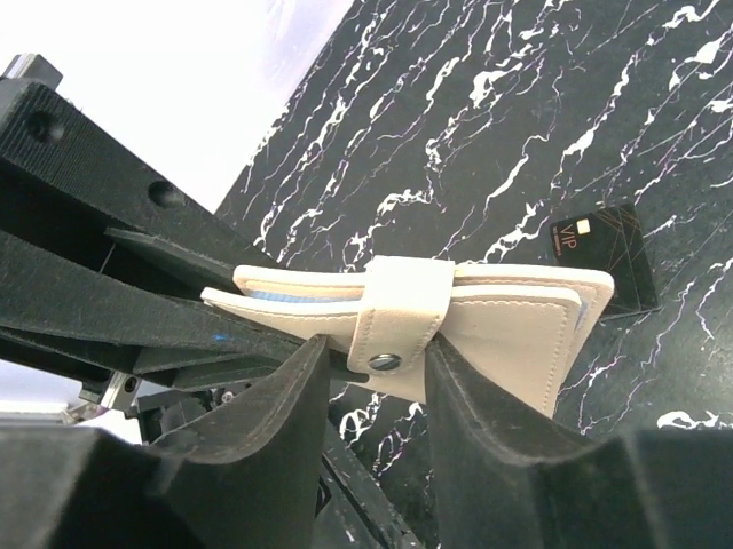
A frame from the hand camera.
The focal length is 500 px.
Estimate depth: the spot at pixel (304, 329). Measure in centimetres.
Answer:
approximately 14.1 centimetres
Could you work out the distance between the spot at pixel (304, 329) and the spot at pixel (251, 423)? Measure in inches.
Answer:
approximately 2.4 inches
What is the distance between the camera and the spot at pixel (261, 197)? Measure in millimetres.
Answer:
approximately 646 millimetres
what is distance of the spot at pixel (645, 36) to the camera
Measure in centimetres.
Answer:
approximately 40.8 centimetres
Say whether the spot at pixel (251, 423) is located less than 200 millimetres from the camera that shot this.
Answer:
yes
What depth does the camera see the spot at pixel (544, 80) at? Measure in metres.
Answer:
approximately 0.453 metres
